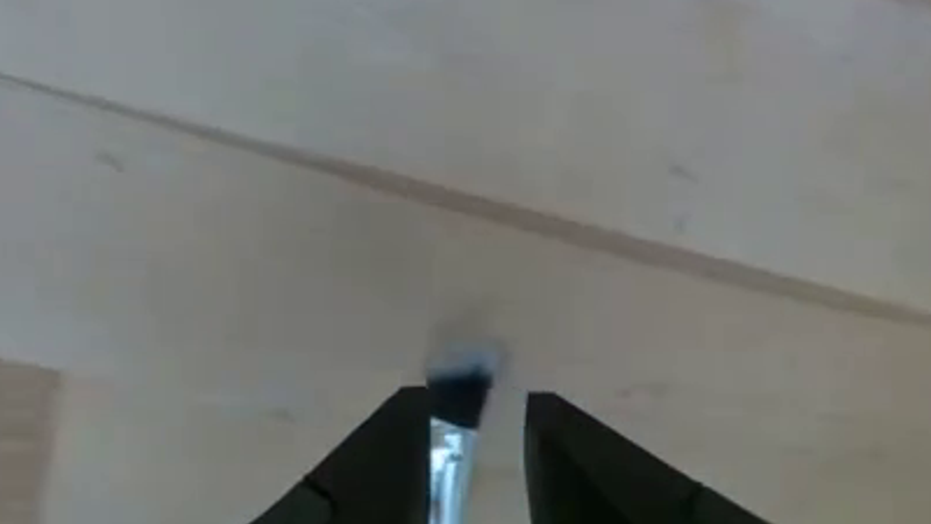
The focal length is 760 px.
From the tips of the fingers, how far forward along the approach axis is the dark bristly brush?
18 mm
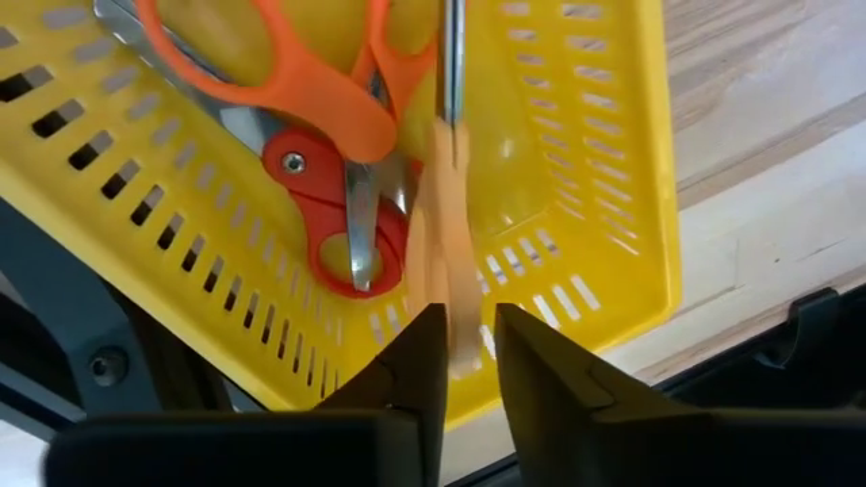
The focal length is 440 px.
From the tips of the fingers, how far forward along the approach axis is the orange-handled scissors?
28 mm
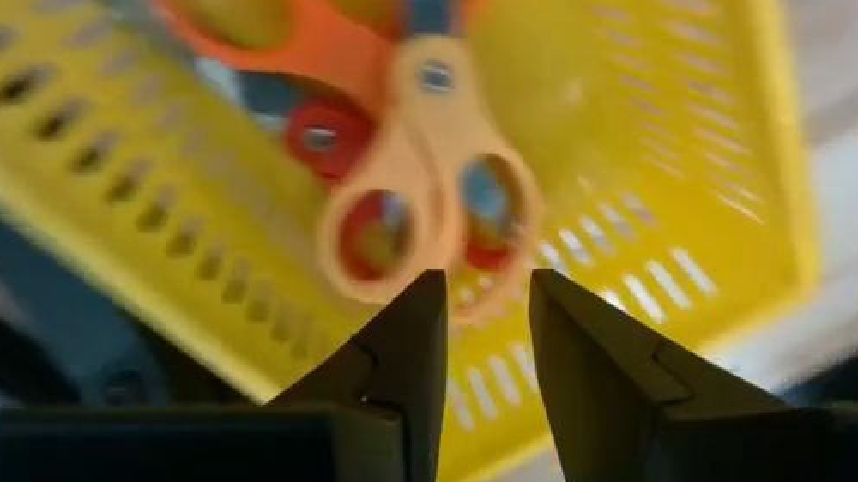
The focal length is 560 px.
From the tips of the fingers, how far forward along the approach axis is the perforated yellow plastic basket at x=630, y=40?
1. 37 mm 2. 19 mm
1. 37 mm
